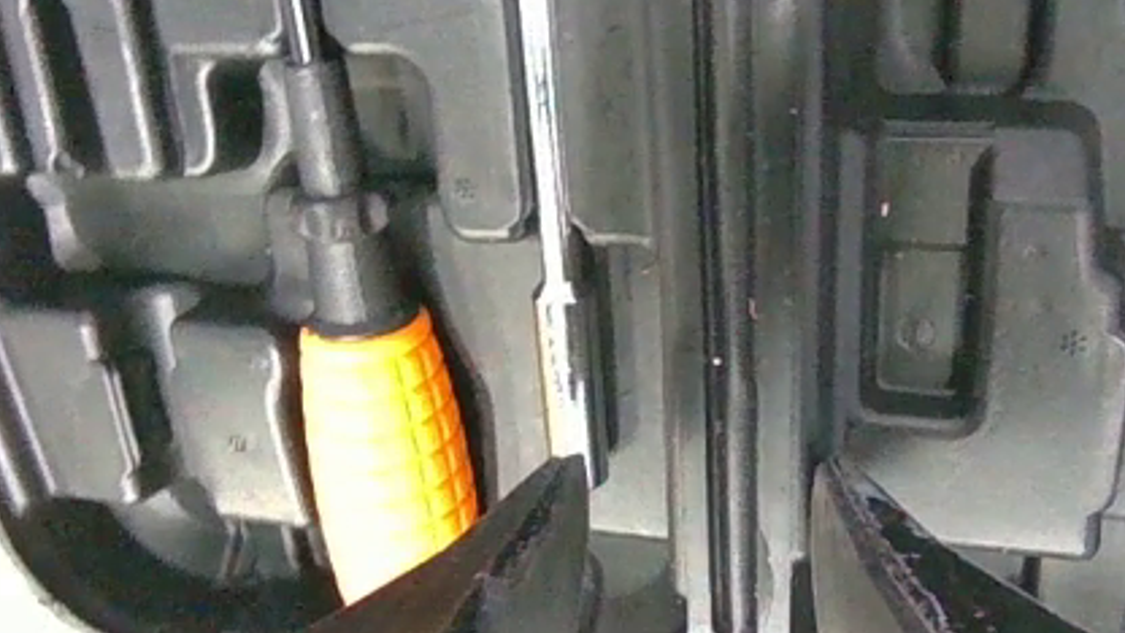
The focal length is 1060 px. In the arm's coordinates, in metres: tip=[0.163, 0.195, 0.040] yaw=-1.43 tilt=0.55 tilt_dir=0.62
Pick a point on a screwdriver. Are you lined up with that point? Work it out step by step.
Screwdriver: at (388, 455)
Going straight down, the gripper lands at: (697, 479)
Offset right in the image ≈ -0.048 m
Offset up in the image ≈ -0.002 m
Image right, in the arm's axes = (cos(yaw), sin(yaw)) = (cos(-1.43), sin(-1.43)) = (0.140, -0.990)
Image up, in the arm's axes = (-sin(yaw), cos(yaw)) = (0.990, 0.140)
Move = offset right * image right + offset up * image up = -0.048 * (0.140, -0.990) + (-0.002) * (0.990, 0.140) = (-0.009, 0.047) m
Target = tip + move = (0.163, 0.195) + (-0.009, 0.047) = (0.154, 0.242) m
Length of the move = sqrt((-0.009)^2 + 0.047^2) = 0.048 m
Lined up (within 0.02 m)? 0.048 >= 0.02, so no
